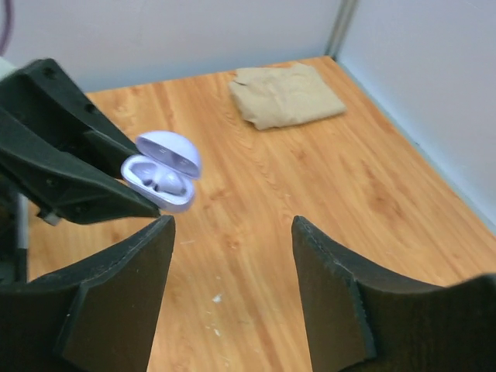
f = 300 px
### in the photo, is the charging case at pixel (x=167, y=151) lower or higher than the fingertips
higher

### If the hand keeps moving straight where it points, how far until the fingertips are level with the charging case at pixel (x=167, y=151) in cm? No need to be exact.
about 5 cm

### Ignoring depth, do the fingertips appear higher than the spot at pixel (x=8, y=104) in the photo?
no

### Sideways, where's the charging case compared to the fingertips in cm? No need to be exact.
left: 4 cm

